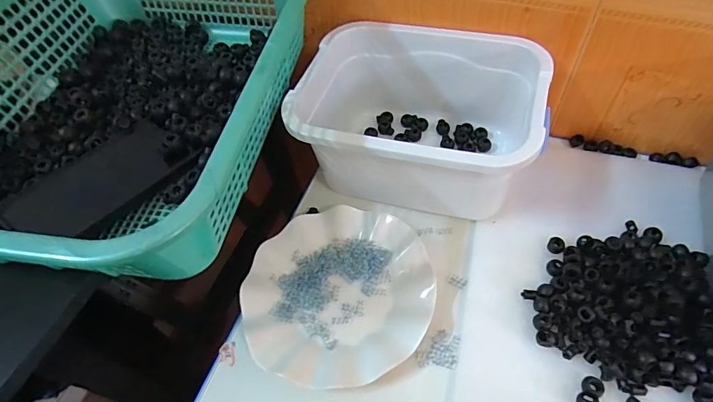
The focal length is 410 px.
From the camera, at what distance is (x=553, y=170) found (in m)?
0.489

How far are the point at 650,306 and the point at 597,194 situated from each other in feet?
0.522

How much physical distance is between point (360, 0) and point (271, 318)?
356 mm

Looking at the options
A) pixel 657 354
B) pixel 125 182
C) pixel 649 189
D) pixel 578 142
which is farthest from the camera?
pixel 578 142

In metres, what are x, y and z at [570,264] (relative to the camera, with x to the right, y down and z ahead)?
(0.209, 0.062, 0.383)

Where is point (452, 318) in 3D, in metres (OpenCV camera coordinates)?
(0.096, 0.116, 0.396)

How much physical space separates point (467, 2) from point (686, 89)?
0.258 meters

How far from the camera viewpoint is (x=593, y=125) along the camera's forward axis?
49.6 cm

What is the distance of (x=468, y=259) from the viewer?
43.1cm

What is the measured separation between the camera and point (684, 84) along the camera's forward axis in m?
0.419

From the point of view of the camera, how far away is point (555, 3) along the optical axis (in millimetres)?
406

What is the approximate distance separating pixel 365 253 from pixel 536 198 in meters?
0.209

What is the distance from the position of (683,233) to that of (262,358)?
0.445 meters

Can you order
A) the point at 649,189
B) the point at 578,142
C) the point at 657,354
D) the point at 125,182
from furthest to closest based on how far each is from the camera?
the point at 578,142, the point at 649,189, the point at 125,182, the point at 657,354

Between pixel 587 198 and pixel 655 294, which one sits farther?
pixel 587 198

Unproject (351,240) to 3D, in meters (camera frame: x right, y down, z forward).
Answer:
(-0.003, 0.043, 0.447)

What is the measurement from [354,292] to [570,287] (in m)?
0.213

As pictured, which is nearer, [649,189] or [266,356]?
[266,356]

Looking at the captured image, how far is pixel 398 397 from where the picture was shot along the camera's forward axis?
1.184 ft

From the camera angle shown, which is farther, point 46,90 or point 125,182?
point 46,90

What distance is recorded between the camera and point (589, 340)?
35.1 centimetres

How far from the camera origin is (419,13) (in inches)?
18.36

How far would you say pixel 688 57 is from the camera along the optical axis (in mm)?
397
